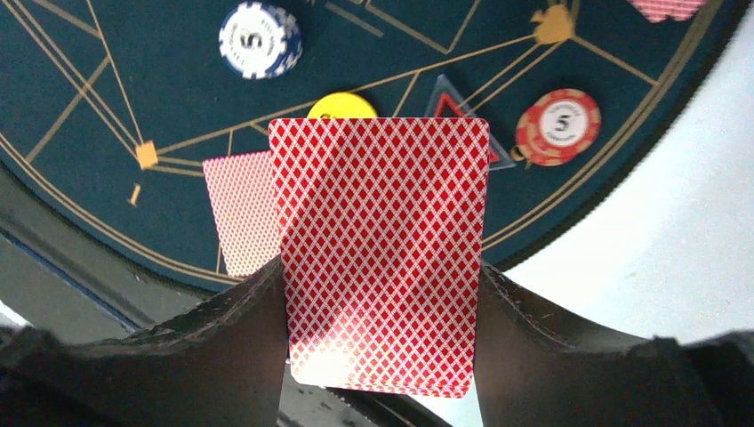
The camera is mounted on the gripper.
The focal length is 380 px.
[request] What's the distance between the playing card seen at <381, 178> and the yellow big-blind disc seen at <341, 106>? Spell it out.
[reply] six inches
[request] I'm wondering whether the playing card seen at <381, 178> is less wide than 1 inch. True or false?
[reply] false
